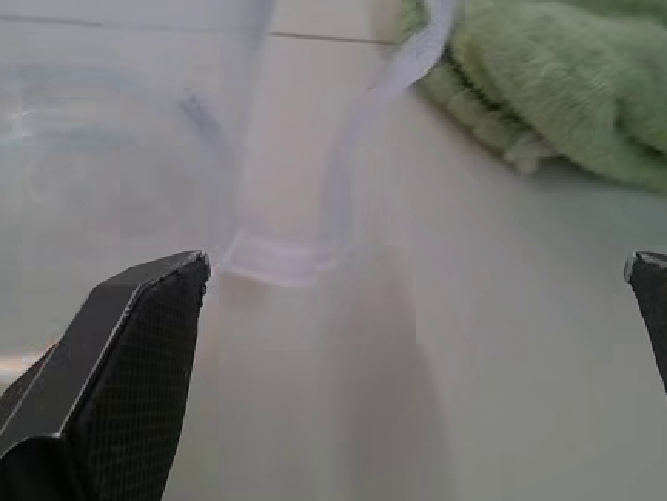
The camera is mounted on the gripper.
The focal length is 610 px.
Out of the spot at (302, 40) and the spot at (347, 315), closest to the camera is the spot at (347, 315).
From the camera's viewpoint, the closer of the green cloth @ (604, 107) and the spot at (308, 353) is the spot at (308, 353).
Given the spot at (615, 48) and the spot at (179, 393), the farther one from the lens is the spot at (615, 48).
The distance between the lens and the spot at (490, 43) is 204 millimetres.
